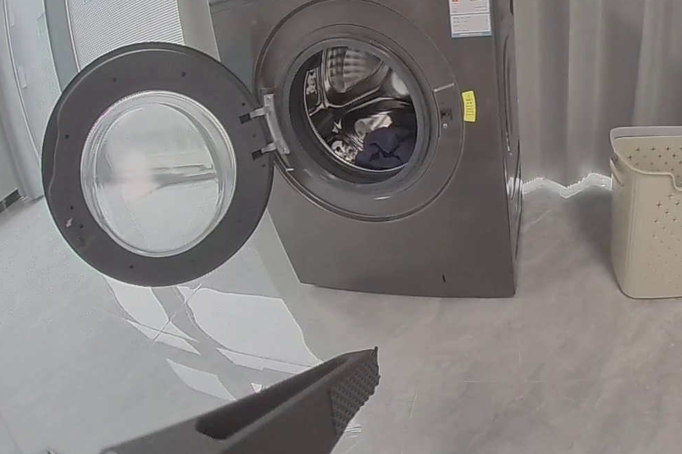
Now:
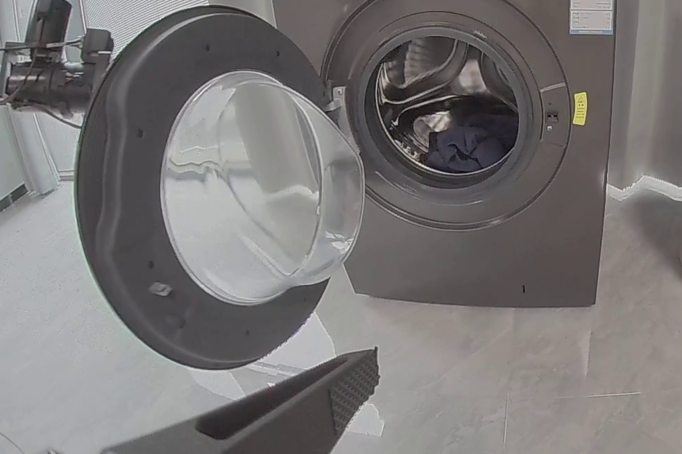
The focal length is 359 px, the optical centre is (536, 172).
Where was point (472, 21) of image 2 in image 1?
[369, 31]
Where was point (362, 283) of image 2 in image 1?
[305, 274]
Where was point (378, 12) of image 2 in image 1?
[293, 28]
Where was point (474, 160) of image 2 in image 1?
[396, 157]
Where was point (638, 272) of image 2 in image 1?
[567, 265]
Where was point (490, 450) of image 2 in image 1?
[395, 425]
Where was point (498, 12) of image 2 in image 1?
[390, 22]
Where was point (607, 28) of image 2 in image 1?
[486, 30]
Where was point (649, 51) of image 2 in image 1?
[584, 49]
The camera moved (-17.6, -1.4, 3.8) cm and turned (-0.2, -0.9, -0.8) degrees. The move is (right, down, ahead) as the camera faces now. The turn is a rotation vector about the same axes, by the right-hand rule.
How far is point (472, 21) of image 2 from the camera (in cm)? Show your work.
Match in image 1: (369, 31)
Lens distortion: too large to triangulate
Estimated depth: about 53.1 cm
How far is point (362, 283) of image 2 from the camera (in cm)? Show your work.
Match in image 1: (305, 274)
Lens distortion: too large to triangulate
Estimated depth: about 79.3 cm
